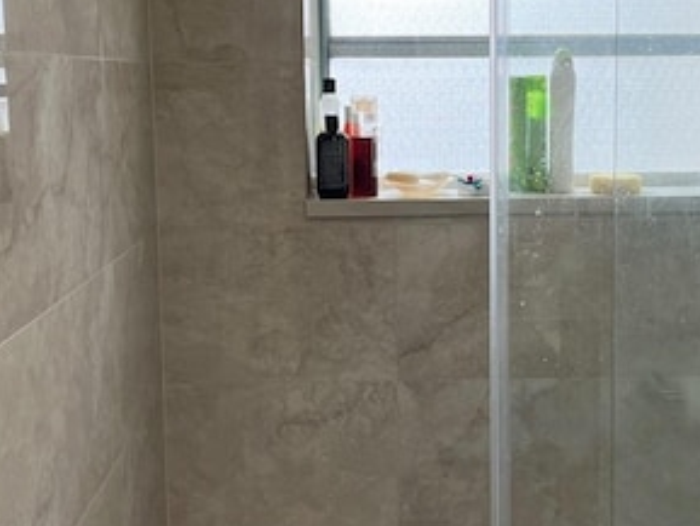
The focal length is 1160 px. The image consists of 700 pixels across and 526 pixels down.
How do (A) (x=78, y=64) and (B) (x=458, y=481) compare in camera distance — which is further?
(B) (x=458, y=481)

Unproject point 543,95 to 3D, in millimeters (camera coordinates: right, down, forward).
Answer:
(265, -228, 1562)

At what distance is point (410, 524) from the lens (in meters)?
2.24

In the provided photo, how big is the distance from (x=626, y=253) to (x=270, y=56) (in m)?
0.83

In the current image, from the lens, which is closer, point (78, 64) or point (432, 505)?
point (78, 64)

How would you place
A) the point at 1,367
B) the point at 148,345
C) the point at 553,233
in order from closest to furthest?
the point at 1,367 → the point at 553,233 → the point at 148,345

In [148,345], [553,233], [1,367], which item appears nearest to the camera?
[1,367]

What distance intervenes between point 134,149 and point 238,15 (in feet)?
1.06

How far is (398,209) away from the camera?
2.14 metres

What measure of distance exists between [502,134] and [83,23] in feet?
1.98

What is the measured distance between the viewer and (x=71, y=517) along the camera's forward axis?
1.56 m

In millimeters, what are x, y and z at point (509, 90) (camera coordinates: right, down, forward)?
(220, -237, 1578)

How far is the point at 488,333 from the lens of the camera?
2.19 meters

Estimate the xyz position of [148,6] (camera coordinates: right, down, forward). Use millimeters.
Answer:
(-359, -461, 2090)

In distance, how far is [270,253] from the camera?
2.17m

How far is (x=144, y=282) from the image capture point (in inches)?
80.8

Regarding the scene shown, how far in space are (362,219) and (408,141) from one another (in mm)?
301

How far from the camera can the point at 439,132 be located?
236cm

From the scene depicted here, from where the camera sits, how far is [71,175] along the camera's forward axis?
1571mm

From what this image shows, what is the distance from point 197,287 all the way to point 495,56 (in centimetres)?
84

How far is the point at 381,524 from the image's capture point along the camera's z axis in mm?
2240

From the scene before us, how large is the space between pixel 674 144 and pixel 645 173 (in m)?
0.05

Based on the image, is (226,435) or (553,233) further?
(226,435)
